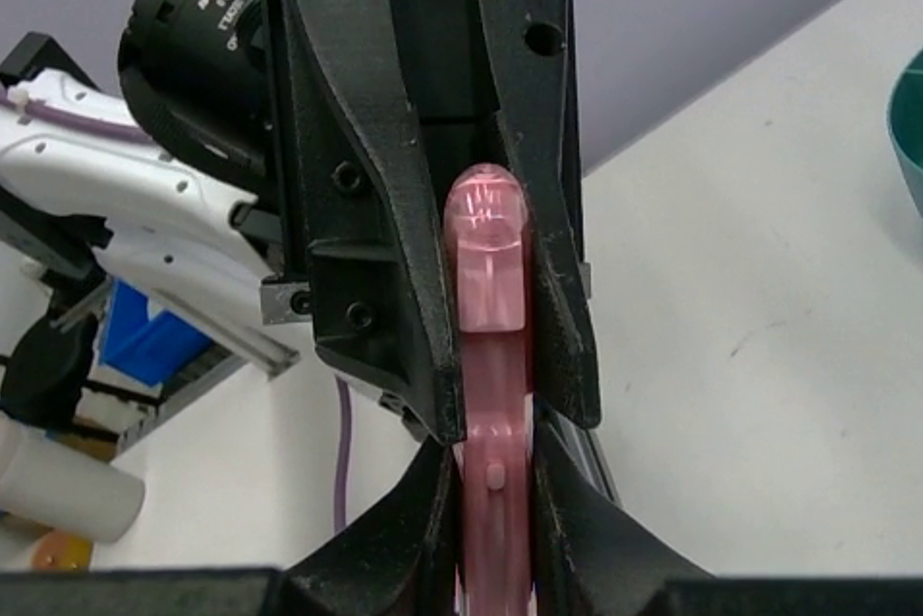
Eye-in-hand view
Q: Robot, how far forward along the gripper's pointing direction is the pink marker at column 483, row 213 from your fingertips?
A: approx. 0.5 centimetres
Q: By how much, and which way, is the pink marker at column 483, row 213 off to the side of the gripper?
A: left 0.2 centimetres
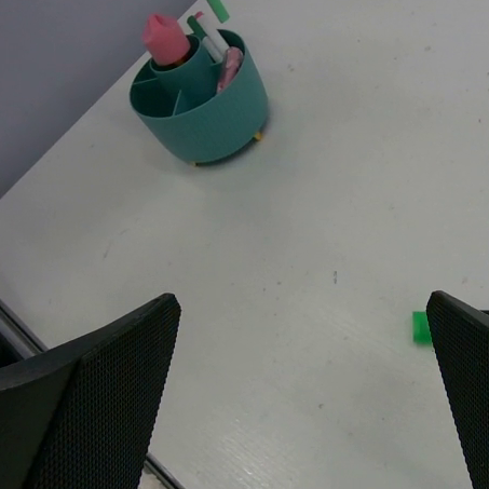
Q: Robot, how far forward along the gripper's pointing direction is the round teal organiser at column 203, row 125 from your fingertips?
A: approx. 30.7 centimetres
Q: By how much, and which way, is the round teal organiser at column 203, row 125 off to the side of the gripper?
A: left 11.0 centimetres
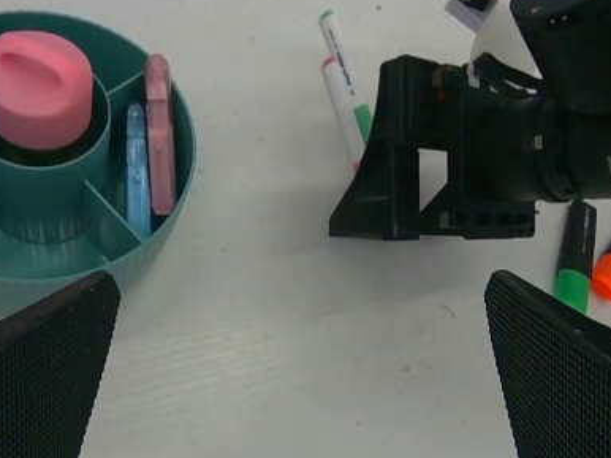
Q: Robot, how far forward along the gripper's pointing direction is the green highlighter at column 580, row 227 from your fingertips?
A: approx. 24.0 centimetres
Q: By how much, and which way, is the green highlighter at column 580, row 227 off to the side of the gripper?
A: right 21.5 centimetres
